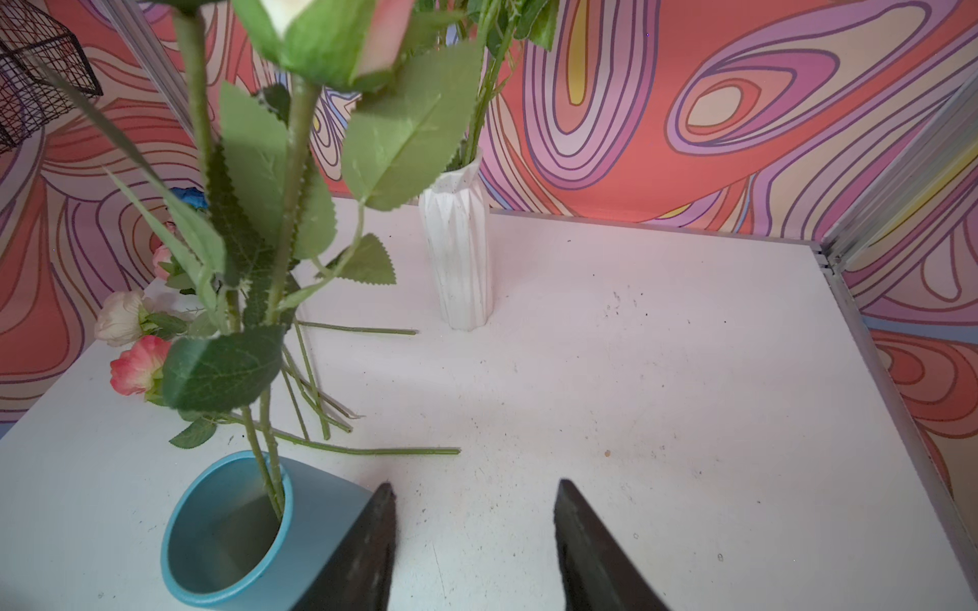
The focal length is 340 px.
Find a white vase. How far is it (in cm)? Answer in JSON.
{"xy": [453, 202], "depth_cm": 36.1}
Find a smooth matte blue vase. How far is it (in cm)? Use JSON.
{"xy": [212, 529], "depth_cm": 21.9}
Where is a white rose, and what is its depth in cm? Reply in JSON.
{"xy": [117, 325], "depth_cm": 50.1}
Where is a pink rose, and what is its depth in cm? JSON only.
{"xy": [137, 367], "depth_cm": 45.0}
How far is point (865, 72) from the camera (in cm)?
42.4
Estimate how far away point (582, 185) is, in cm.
62.7
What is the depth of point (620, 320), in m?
0.51
